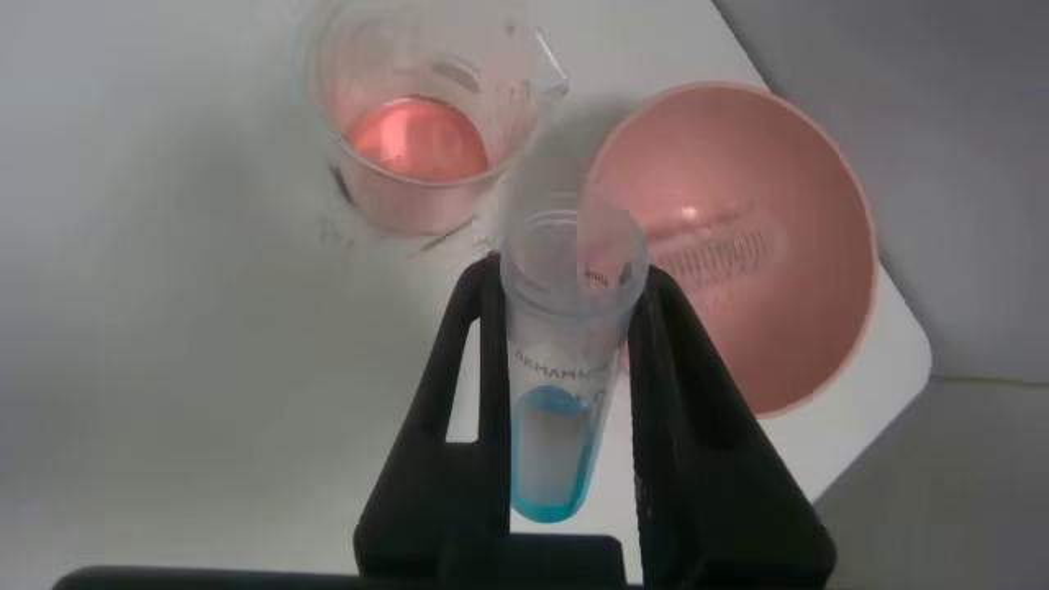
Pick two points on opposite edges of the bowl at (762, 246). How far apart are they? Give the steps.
True size ≈ 14.8 cm
Edge pixels: (654, 99), (853, 353)
Size in the image = √((853 - 654)² + (353 - 99)²) = 323 px
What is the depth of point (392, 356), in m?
0.264
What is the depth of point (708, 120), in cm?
25.2
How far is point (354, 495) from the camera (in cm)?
25.5
